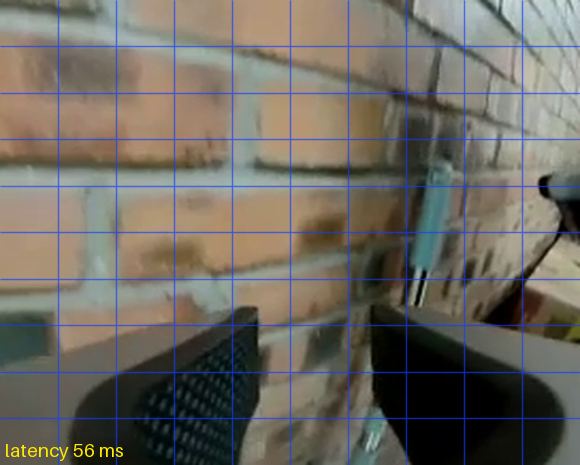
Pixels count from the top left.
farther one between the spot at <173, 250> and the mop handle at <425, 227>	mop handle at <425, 227>
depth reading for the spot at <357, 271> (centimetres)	27.4
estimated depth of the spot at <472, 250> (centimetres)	42.7
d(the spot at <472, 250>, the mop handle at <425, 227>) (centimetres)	21.8
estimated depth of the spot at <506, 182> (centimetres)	43.0
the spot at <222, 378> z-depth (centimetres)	9.4
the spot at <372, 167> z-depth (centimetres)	23.2
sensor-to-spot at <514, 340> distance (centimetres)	6.3
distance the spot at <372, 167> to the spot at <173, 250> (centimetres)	14.9
